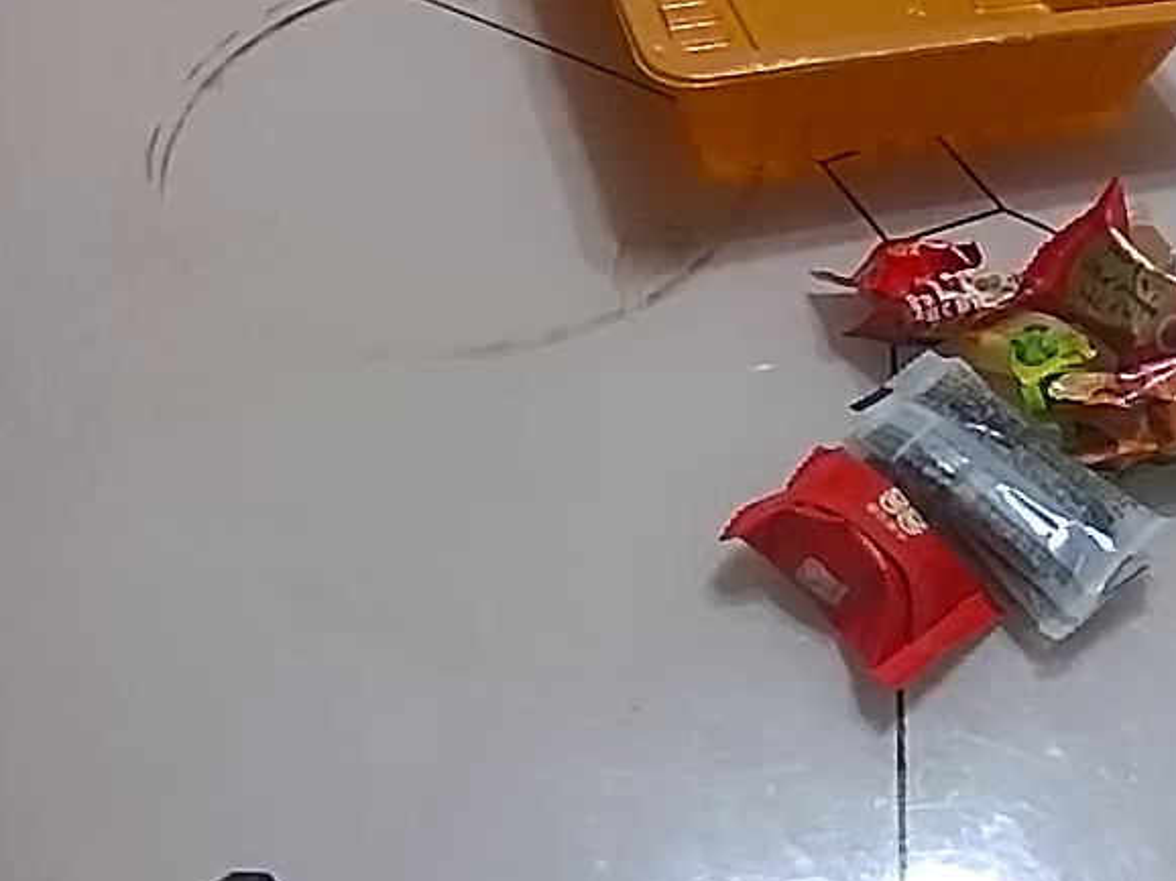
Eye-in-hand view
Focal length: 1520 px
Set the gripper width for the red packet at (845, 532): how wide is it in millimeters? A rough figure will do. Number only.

34

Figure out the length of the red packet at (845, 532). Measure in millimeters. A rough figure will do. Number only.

60

